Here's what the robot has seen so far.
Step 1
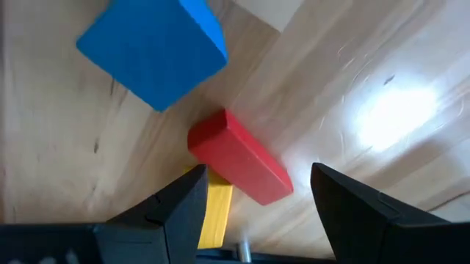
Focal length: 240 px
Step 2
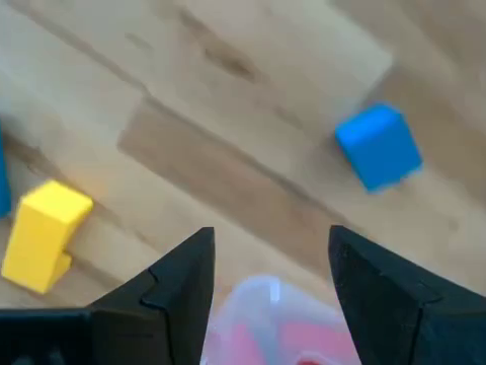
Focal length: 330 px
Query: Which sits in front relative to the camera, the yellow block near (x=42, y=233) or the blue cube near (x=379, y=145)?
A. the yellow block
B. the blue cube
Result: B. the blue cube
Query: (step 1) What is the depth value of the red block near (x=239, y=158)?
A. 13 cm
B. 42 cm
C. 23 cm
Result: A. 13 cm
